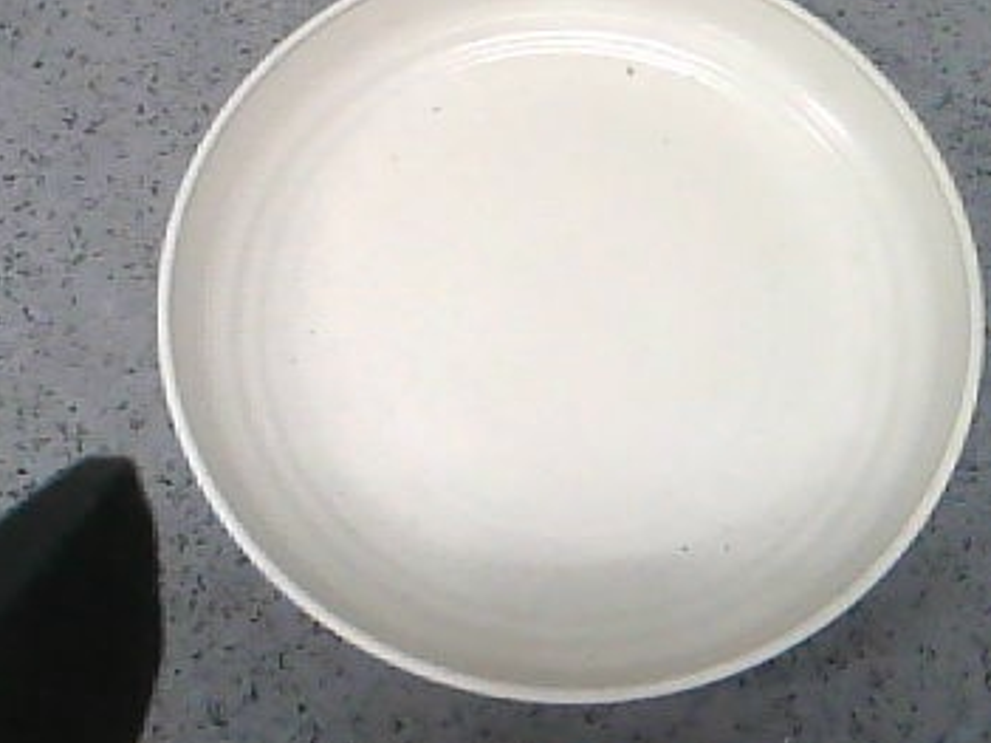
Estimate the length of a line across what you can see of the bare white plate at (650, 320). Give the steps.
Physical size ≈ 19.1 cm
Opposite edges: (159, 320), (981, 320)
Size in pixels = 981 - 159 = 822 px
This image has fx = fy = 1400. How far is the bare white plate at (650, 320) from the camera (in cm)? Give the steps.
Distance from the camera = focal length * physical size / size in pixels = 1400 * 19.1 / 822 = 32.5 cm
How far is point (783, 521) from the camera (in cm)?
32.5
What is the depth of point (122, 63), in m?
0.39
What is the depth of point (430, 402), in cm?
33.5
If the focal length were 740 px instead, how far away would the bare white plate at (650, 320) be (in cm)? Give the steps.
Distance from the camera = focal length * physical size / size in pixels = 740 * 19.1 / 822 = 17.2 cm
